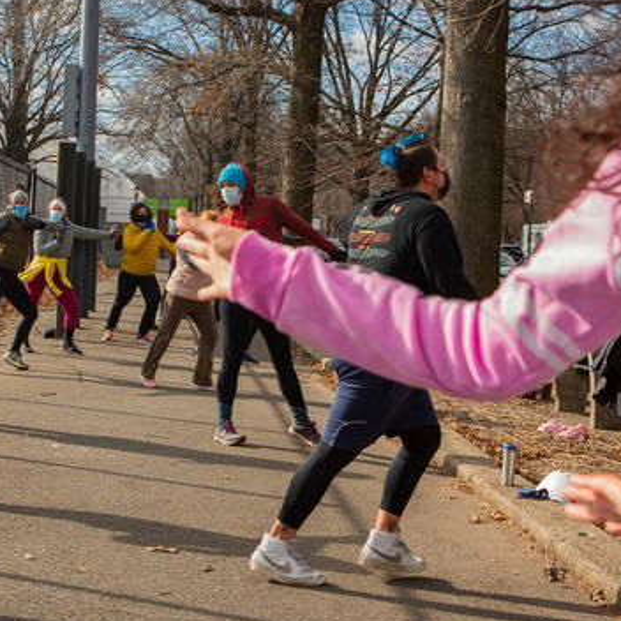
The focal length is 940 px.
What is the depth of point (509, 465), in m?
5.988
